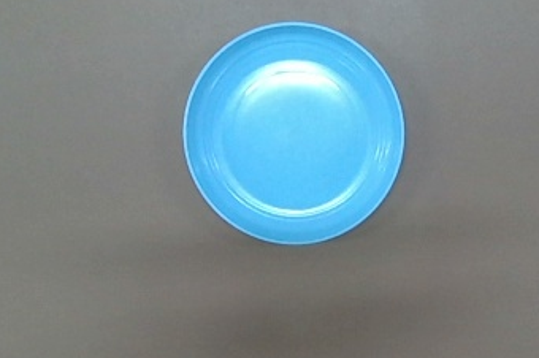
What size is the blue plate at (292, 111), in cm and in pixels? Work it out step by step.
Real span ~ 19.7 cm
Edges: (294, 22), (294, 243)
Apparent span = 243 - 22 = 221 px
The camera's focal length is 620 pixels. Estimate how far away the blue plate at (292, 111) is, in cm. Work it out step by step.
Distance = focal length * real span / apparent span = 620 * 19.7 / 221 = 55.3 cm
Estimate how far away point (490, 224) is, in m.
0.594
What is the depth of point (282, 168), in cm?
57.2
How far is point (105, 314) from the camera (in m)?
0.606
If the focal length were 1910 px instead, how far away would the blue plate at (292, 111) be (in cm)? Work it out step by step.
Distance = focal length * real span / apparent span = 1910 * 19.7 / 221 = 170.3 cm
